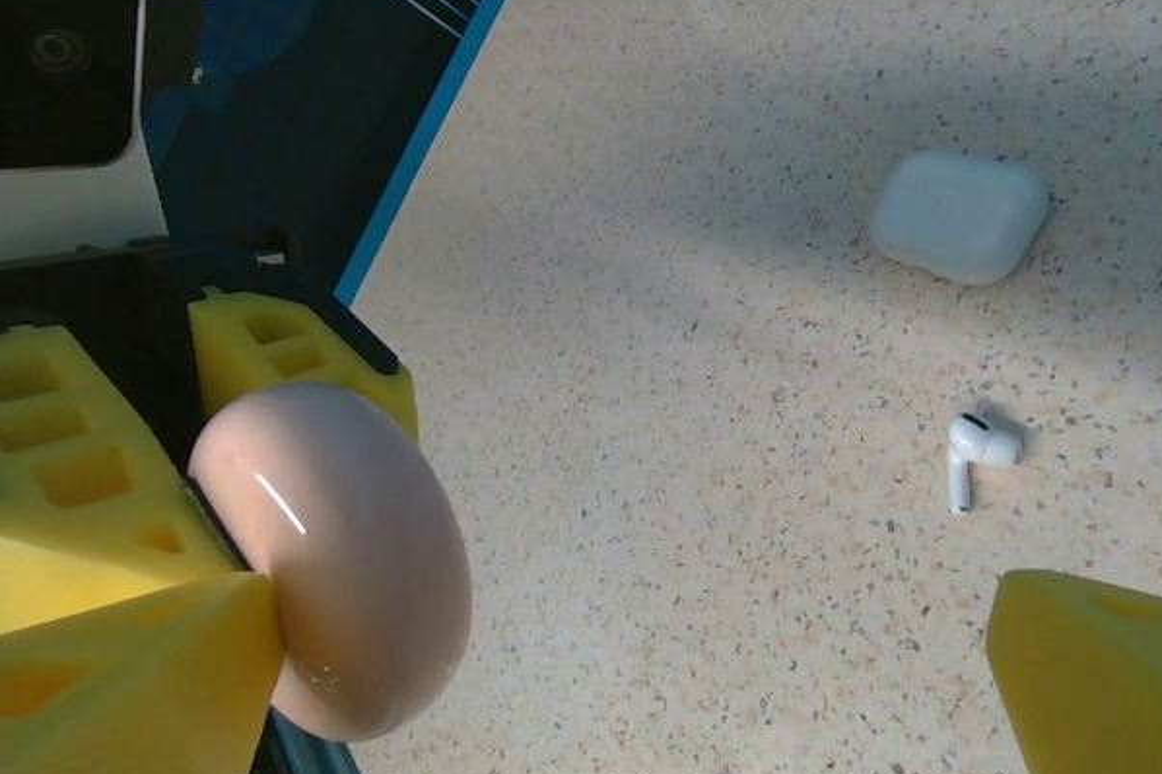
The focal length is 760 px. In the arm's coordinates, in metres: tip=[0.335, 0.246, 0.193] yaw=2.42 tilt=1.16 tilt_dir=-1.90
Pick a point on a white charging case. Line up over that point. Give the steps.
White charging case: at (960, 214)
Where the gripper would land: (1070, 708)
Offset right in the image ≈ 0.014 m (measured in the arm's xy plane; from this camera angle, the point appears left of the landing spot)
Offset up in the image ≈ 0.154 m
Image right, in the arm's axes = (cos(yaw), sin(yaw)) = (cos(2.42), sin(2.42)) = (-0.751, 0.661)
Image up, in the arm's axes = (-sin(yaw), cos(yaw)) = (-0.661, -0.751)
Move = offset right * image right + offset up * image up = 0.014 * (-0.751, 0.661) + 0.154 * (-0.661, -0.751) = (-0.112, -0.106) m
Target = tip + move = (0.335, 0.246) + (-0.112, -0.106) = (0.223, 0.140) m
Distance to move = sqrt((-0.112)^2 + (-0.106)^2) = 0.154 m
Lined up before the move (within 0.02 m)? 0.154 >= 0.02, so no
